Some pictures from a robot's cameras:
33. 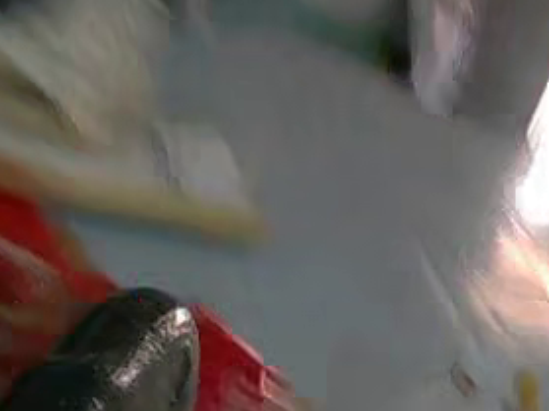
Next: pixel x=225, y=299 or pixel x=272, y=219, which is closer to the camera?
Pixel x=225, y=299, by the look of it.
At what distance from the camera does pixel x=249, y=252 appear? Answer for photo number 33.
369 mm from the camera.
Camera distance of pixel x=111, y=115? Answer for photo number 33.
Estimated at 416 mm.
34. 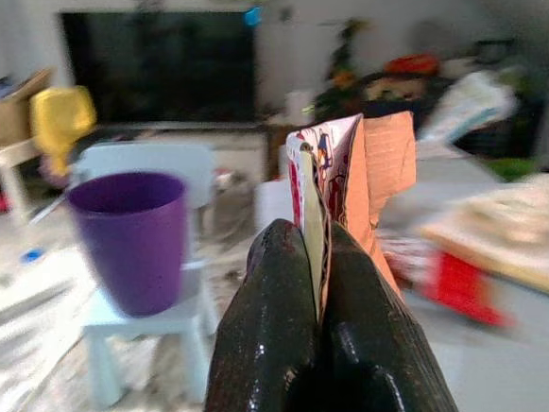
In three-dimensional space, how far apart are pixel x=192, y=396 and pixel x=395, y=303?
About 1130 mm, straight-line.
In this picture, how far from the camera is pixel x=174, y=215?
It's roughly 867 mm from the lens.
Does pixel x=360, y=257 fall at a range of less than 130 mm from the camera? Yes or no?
yes
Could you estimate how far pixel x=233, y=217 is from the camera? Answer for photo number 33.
About 368 mm from the camera.
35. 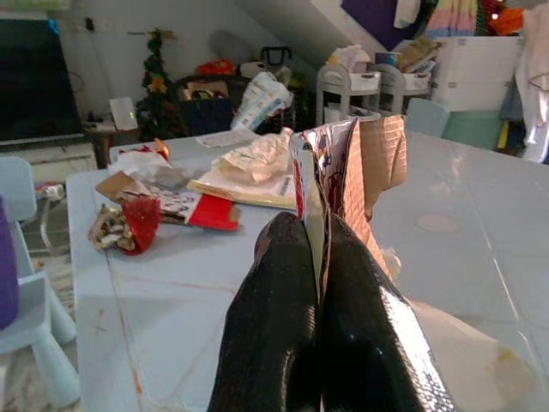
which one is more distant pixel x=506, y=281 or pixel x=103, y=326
My answer is pixel x=506, y=281.
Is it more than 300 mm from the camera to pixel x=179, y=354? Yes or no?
no
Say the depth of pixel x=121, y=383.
Roughly 221 mm from the viewpoint.
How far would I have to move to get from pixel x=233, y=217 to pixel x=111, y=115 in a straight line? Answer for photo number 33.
Best guess: 92 mm.
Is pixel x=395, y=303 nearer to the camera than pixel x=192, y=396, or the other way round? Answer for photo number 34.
Pixel x=395, y=303 is the nearer one.
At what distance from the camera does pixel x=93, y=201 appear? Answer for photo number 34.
Roughly 962 mm.
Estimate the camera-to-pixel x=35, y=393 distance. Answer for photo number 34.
About 1075 mm from the camera.
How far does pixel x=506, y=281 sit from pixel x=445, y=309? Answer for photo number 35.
87 mm
